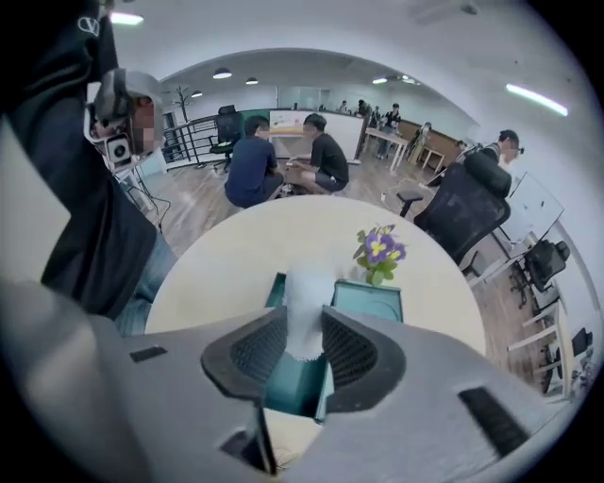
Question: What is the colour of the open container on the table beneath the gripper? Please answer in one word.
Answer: Teal

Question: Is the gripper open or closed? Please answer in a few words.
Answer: Closed around a whitish object.

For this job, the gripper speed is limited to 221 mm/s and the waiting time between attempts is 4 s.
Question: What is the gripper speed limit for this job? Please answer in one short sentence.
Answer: The gripper speed limit is 221 mm/s.

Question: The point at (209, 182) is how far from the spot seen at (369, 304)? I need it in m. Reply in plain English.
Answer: The segment joining the spot seen at (369, 304) and the point at (209, 182) has a length of 2.64 m.

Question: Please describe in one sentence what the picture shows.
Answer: A fisheye view from a gripper shows it over a round, pale table with a teal container and flowers, in a large room where several people and office chairs can be seen.

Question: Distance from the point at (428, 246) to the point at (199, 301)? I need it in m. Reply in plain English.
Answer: A straight line from the point at (199, 301) to the point at (428, 246) would be 0.79 m long.

